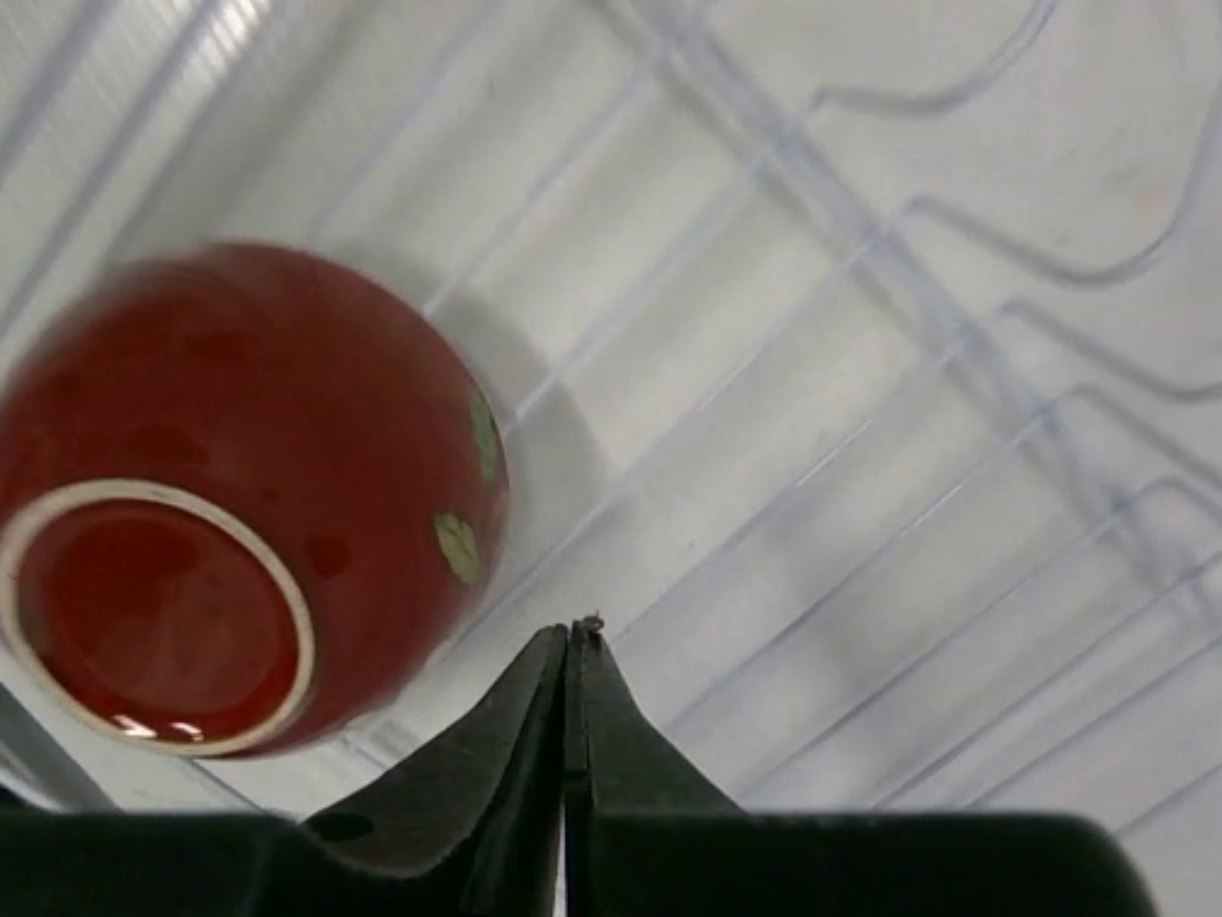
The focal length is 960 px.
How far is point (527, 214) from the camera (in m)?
0.228
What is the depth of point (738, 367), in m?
0.242
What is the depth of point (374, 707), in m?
0.204
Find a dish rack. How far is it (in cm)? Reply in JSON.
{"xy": [898, 299], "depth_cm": 23.4}
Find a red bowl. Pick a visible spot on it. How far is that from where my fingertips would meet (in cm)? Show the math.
Where the fingertips would meet: at (566, 650), depth ≈ 14.9 cm
Red bowl: at (238, 498), depth ≈ 16.8 cm
Forward = object depth − fingertip depth = 16.8 − 14.9 = 1.9 cm
Right of the fingertips ≈ -5.9 cm
Down from the fingertips ≈ -2.4 cm
Straight-line distance = √(forward² + right² + down²) = √(1.9² + (-5.9)² + (-2.4)²) = 6.6 cm
